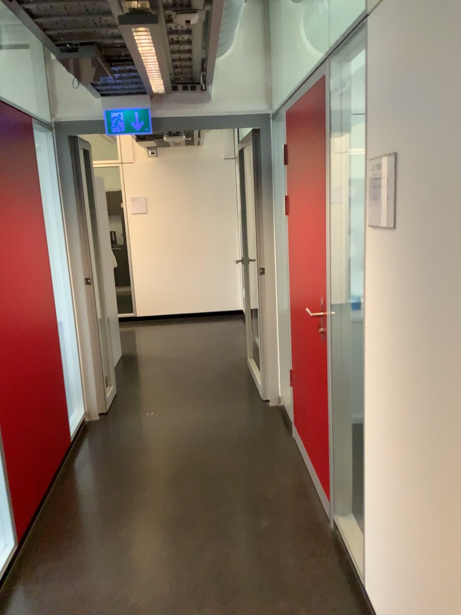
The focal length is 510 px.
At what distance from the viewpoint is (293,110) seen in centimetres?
241

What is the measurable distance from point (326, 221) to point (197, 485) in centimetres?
166

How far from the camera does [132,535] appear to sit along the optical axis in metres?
2.50

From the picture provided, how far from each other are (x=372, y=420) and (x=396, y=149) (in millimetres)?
890

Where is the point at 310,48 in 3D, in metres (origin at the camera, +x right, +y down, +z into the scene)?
(0.51, -1.61, 3.25)

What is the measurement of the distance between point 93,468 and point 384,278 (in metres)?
2.36

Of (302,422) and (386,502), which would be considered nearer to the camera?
(386,502)

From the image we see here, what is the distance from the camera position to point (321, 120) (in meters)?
2.29

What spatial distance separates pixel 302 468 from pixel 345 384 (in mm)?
960

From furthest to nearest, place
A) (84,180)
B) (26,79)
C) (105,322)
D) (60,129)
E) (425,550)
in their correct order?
(105,322) > (84,180) > (60,129) > (26,79) > (425,550)

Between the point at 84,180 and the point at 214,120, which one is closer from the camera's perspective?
the point at 214,120

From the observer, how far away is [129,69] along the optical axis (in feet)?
8.78

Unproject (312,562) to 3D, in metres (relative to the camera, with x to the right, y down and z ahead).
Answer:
(0.37, 1.16, 2.26)

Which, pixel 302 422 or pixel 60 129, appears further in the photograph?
pixel 60 129

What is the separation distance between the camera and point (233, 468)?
3.08 meters

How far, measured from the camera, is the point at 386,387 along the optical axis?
1603 millimetres

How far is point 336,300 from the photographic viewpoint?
2.30 meters

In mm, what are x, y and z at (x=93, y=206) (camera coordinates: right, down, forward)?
(-1103, -764, 4133)

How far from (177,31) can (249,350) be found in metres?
2.74

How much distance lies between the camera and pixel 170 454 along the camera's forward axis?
3.30m

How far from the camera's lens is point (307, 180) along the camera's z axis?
8.06 ft

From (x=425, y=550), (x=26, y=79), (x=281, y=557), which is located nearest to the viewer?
(x=425, y=550)

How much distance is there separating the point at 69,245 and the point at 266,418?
190 centimetres
